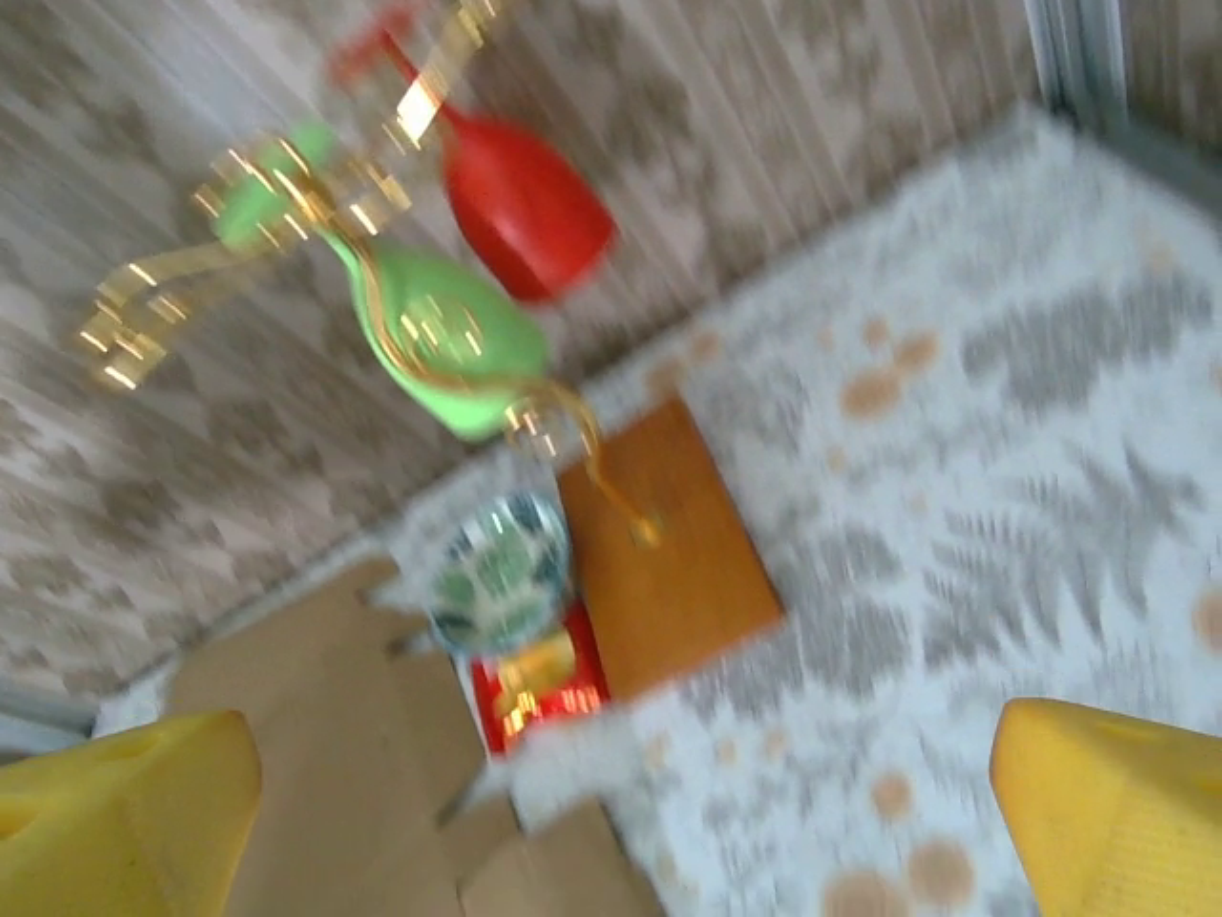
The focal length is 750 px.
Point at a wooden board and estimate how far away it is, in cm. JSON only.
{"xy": [673, 602], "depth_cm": 47.6}
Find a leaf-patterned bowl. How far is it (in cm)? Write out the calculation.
Location: (503, 577)
Opposite edges: (500, 497), (500, 654)
Span in the image = 654 − 497 = 157 px
True span ≈ 11.7 cm
Depth = focal length × true span ÷ span in the image = 750 × 11.7 ÷ 157 = 55.9 cm
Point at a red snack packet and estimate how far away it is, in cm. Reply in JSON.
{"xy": [548, 682], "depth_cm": 48.9}
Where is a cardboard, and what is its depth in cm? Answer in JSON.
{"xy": [363, 726], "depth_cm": 59.0}
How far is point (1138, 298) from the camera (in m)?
0.432
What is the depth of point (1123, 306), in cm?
43.5
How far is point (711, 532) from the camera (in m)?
0.489
